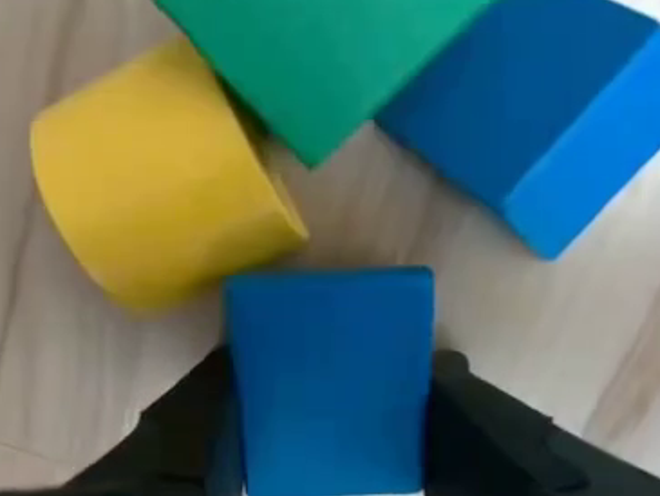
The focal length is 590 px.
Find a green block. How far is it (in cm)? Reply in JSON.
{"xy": [319, 20], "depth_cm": 7.1}
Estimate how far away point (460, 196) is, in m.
0.10
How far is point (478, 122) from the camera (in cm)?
8.0
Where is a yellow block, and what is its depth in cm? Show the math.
Pixel: (174, 216)
Endpoints: (99, 81), (211, 282)
Size in the image = √((211 - 99)² + (282 - 81)²) = 230 px
Physical size ≈ 3.3 cm
Depth = focal length · physical size / size in the image = 590 · 3.3 / 230 = 8.5 cm
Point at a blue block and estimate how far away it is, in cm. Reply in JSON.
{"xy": [539, 111], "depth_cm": 7.6}
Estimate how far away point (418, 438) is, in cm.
9.2
